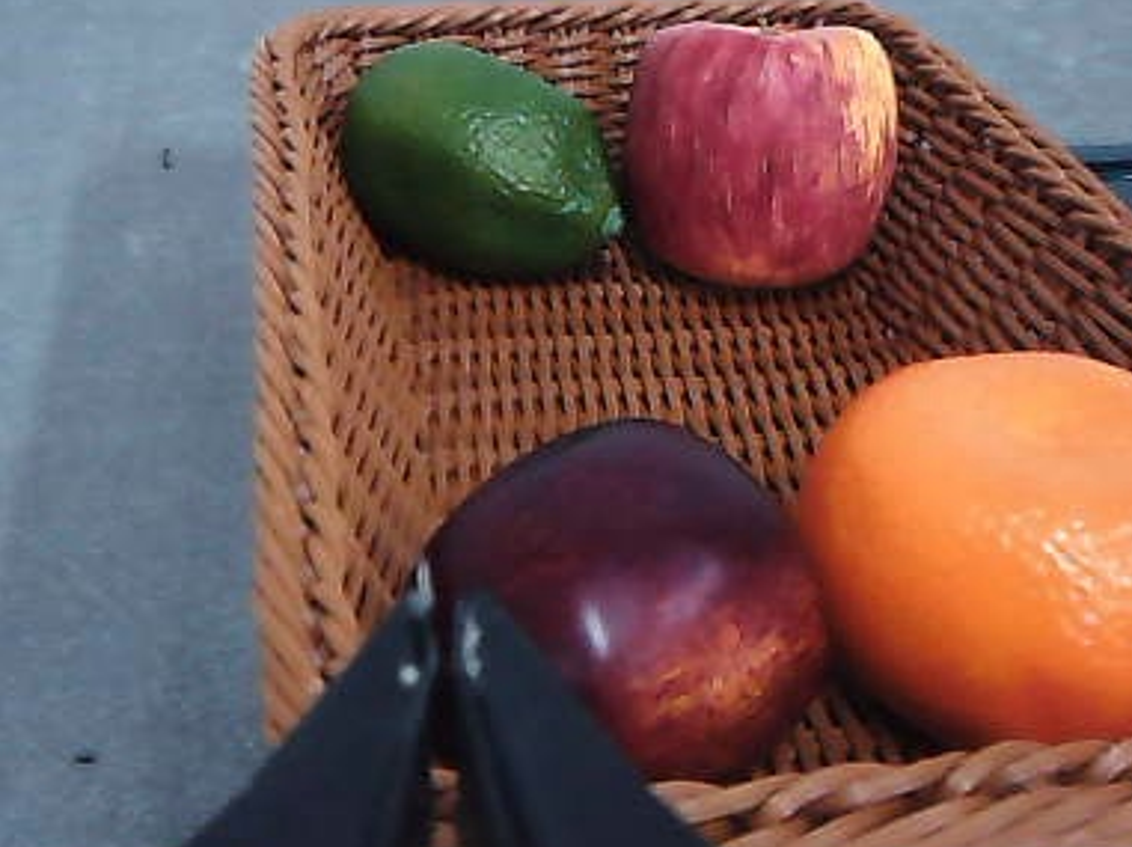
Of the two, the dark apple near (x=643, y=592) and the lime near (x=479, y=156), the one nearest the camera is the dark apple.
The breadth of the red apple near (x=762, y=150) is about 0.068 m.
